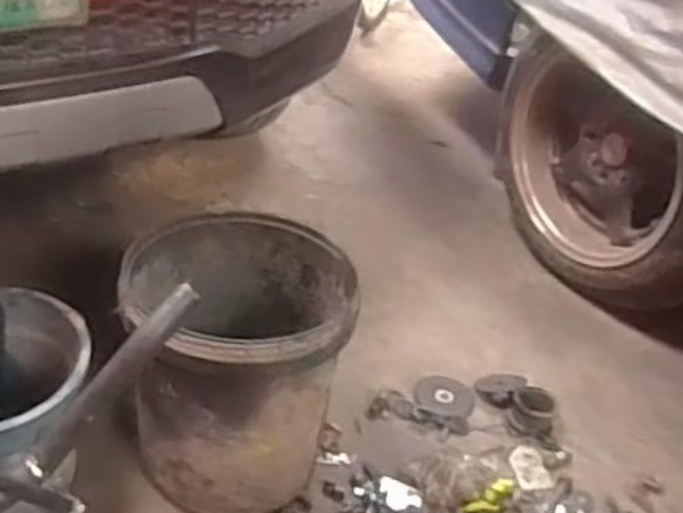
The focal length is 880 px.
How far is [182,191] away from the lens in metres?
2.054

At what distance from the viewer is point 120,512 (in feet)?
3.784

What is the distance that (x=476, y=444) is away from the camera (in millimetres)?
1374

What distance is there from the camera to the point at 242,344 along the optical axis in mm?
1047

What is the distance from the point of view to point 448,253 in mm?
1760

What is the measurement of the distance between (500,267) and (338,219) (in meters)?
0.338

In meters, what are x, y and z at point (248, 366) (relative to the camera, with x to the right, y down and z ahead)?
(-0.116, 0.131, 1.053)

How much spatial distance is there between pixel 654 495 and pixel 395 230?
0.714 metres

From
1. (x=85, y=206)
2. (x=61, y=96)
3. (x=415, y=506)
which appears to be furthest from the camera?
(x=85, y=206)

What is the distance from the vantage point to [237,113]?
1.322 meters

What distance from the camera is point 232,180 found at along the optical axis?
6.852 feet

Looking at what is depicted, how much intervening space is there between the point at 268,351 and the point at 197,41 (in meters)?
0.443

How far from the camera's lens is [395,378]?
1.477 meters

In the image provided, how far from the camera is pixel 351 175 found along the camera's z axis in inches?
82.87

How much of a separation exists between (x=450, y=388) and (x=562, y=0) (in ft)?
2.380

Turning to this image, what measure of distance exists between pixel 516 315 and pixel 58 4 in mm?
963

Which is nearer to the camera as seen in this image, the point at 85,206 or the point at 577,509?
the point at 577,509

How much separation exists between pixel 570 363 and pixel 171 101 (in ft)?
2.576

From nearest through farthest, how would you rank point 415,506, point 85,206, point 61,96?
point 61,96, point 415,506, point 85,206

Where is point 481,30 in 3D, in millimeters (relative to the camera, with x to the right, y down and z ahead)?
(293, -490, 1947)

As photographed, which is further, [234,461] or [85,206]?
[85,206]

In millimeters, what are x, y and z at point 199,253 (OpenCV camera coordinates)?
(-210, -4, 1264)

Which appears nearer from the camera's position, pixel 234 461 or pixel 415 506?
pixel 234 461
